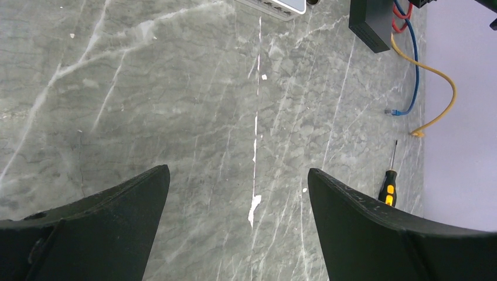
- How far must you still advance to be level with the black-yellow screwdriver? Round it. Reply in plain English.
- Looks like 12 cm.
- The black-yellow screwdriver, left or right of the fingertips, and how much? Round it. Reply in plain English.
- 25 cm right or so.
